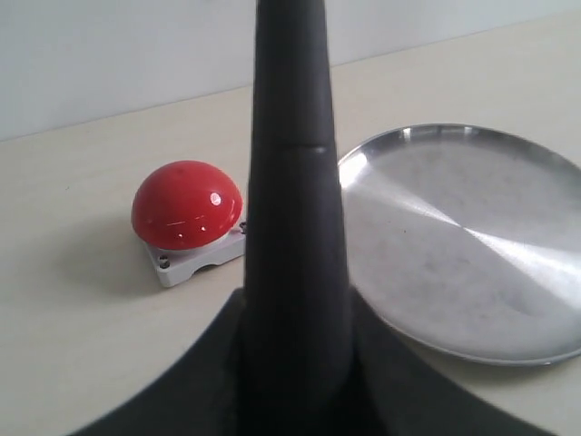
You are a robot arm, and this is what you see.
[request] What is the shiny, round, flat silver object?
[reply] It is a metal plate or tray.
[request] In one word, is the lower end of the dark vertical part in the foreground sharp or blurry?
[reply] Blurry
[request] If I'm looking through this camera, how far away is the spot at (293, 227)? Tell me briefly.
[reply] 8.2 centimetres, roughly.
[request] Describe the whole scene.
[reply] A red dome on a light grey base and a round silver plate sit on a pale wooden surface, with a plain whitish background behind. A long dark part, probably belonging to the gripper, runs down the middle of the view in front of them.
